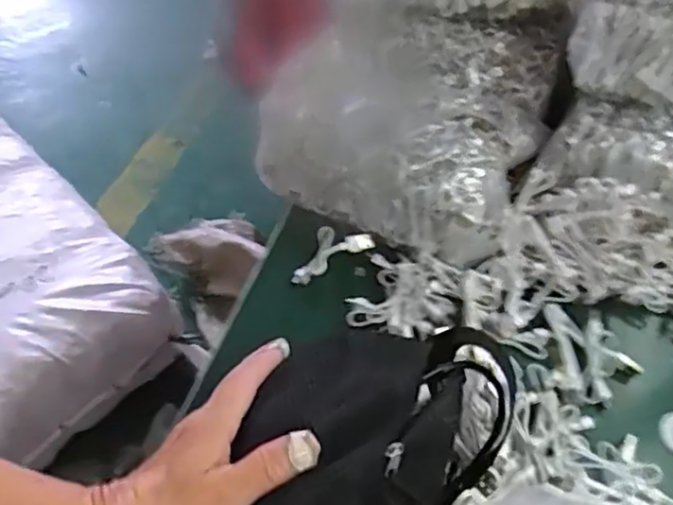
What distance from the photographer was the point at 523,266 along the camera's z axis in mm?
526

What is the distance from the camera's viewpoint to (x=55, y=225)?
3.768 feet

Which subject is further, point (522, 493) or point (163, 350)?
point (163, 350)

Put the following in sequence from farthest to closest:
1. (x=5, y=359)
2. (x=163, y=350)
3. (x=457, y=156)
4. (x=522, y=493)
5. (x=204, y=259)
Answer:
(x=204, y=259), (x=163, y=350), (x=5, y=359), (x=457, y=156), (x=522, y=493)

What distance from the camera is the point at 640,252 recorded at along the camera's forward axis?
1.717 ft

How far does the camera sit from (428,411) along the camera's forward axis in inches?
15.22

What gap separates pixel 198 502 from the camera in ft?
1.084

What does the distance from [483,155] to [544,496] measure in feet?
0.823

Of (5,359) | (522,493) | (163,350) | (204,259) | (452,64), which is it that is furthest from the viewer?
(204,259)

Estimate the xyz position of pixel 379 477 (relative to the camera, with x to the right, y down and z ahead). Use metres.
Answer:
(0.024, 0.127, 0.366)

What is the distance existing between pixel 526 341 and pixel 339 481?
219 mm

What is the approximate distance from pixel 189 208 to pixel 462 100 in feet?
3.695

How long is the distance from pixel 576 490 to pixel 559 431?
0.046m

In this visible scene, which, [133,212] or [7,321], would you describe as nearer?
[7,321]

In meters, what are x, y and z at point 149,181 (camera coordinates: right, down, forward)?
(-0.410, -0.157, 1.411)

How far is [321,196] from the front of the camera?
54.7cm

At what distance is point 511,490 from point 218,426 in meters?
0.200

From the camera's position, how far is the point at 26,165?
1225 millimetres

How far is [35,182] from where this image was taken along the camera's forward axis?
1209 mm

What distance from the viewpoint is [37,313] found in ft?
3.395

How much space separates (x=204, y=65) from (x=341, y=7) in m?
1.176

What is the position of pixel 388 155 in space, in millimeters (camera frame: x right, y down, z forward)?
(41, -76, 507)

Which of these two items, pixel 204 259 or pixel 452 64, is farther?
pixel 204 259
